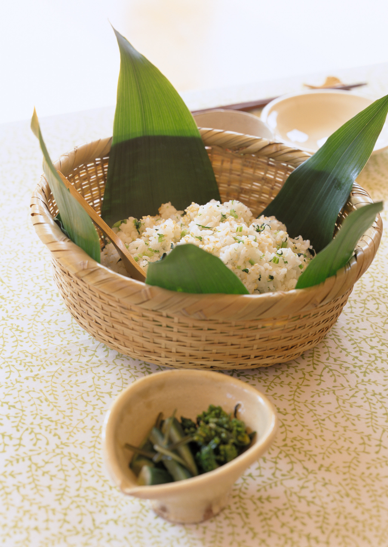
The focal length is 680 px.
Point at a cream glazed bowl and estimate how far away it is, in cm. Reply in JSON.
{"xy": [187, 406], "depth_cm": 43.3}
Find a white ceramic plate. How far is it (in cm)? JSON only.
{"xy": [234, 122], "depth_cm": 77.4}
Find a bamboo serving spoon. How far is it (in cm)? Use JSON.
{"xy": [107, 233], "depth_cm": 54.9}
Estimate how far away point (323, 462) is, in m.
0.46
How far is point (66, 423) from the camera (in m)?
0.47
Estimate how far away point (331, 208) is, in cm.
57.6
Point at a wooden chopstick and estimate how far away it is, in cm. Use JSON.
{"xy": [265, 100], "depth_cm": 89.6}
